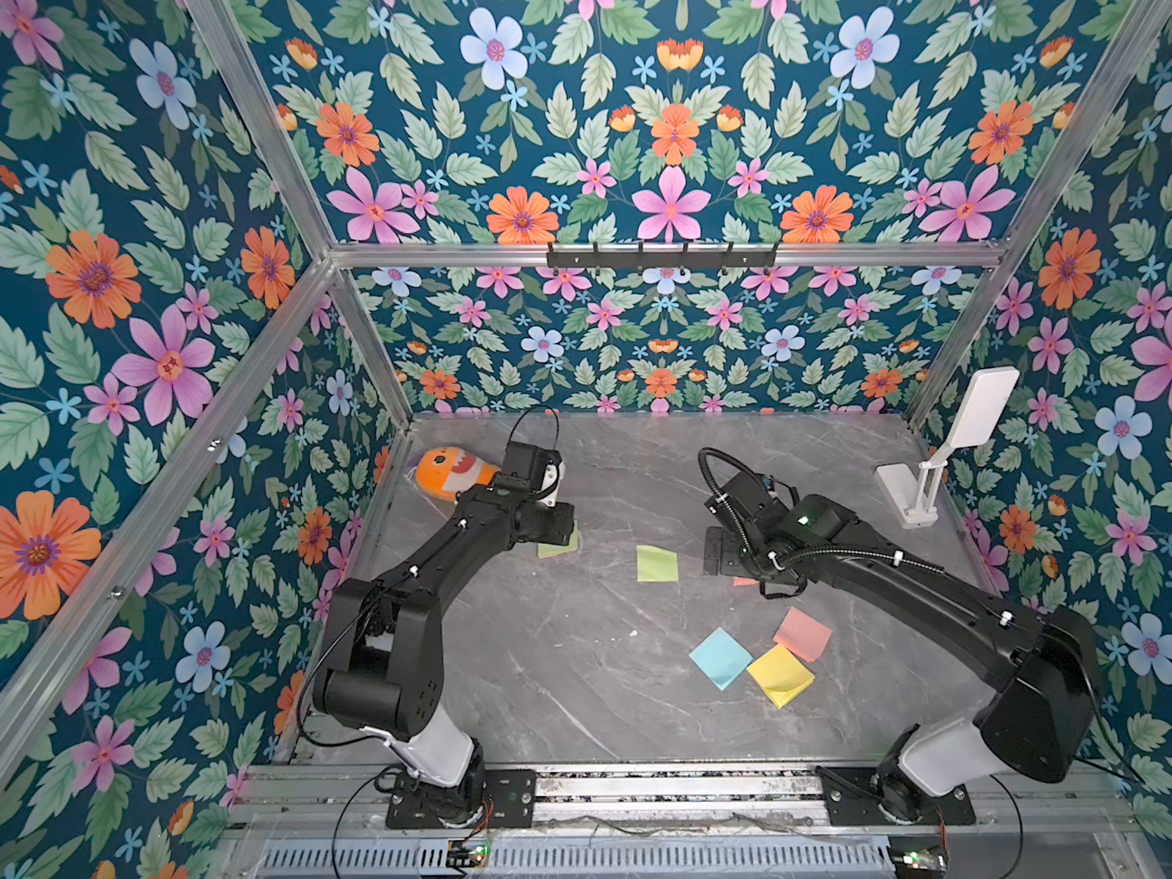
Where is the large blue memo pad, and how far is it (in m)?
(721, 657), 0.882 m
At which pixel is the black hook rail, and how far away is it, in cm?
(560, 256), 93.5 cm
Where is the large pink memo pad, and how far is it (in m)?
(802, 635), 0.901 m
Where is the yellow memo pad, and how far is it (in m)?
(780, 675), 0.858 m
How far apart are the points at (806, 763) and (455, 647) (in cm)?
58.3
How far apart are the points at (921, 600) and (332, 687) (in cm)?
52.5
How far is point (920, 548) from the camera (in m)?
1.015
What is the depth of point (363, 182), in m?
0.865
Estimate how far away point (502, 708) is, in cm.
83.3
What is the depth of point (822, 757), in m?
0.802
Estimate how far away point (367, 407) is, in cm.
113.5
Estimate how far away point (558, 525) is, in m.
0.828
